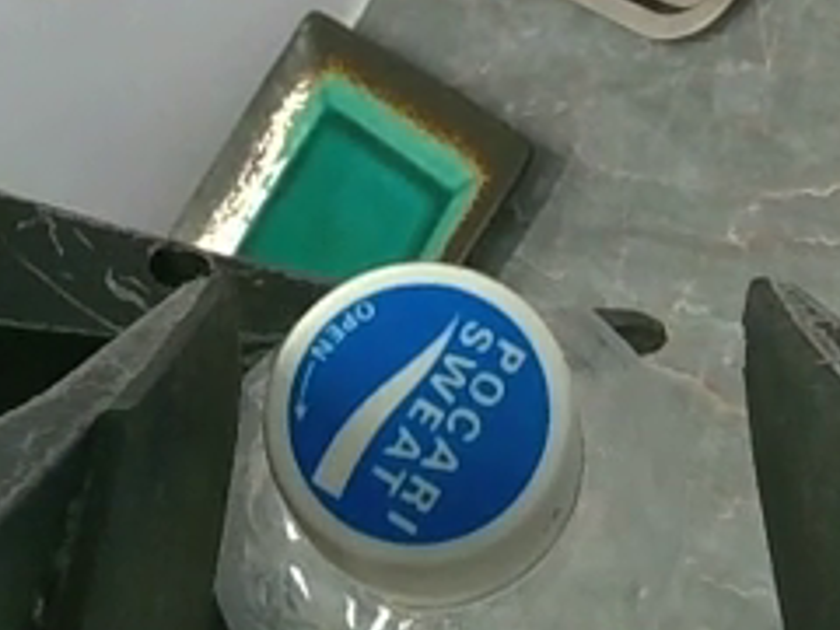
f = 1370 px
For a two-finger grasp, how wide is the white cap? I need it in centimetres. Roughly 3 centimeters.
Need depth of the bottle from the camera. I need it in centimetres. Roughly 12 centimeters.
